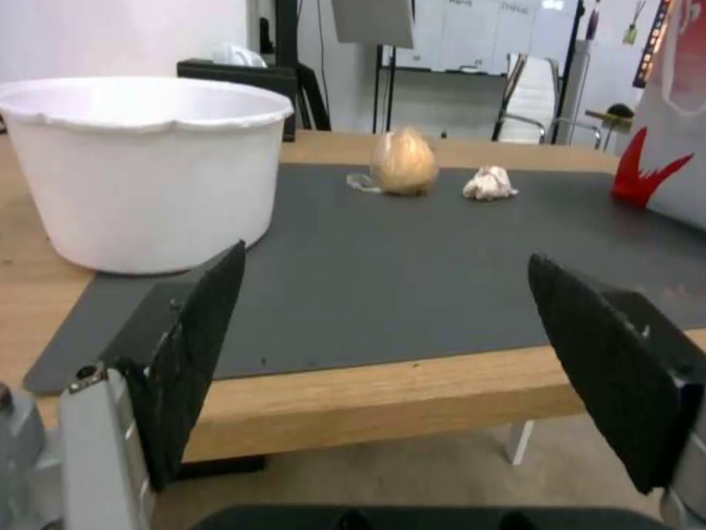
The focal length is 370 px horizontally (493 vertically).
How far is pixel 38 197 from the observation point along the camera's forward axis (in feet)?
0.902

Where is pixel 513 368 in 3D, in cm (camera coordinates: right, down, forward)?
(11.2, 5.4, 25.5)

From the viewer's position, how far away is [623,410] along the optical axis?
0.084 metres

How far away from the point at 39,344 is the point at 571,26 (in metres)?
3.637

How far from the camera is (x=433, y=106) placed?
3.081 meters

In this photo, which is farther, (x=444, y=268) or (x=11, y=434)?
(x=444, y=268)

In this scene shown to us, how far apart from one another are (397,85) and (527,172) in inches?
97.98

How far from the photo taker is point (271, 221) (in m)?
0.398

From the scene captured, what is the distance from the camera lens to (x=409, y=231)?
0.407m

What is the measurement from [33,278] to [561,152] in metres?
0.948

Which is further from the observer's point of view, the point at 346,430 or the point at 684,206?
the point at 684,206

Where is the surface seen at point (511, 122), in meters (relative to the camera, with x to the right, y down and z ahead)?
(1.022, -0.689, 2.362)

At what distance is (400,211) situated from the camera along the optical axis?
0.455 m

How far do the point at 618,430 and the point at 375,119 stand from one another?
270.4cm

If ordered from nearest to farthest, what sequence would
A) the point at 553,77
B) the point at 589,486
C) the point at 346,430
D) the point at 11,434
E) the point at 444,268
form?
the point at 11,434, the point at 346,430, the point at 444,268, the point at 589,486, the point at 553,77

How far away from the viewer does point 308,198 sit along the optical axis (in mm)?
461

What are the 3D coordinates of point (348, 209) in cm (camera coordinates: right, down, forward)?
(-0.5, -5.0, 44.4)

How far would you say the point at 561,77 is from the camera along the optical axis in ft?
9.978

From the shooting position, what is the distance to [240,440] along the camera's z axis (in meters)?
0.222

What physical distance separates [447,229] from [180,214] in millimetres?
279

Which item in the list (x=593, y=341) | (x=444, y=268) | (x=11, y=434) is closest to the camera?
(x=11, y=434)

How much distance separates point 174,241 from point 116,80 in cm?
21.2

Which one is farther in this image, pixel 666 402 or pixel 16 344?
pixel 16 344
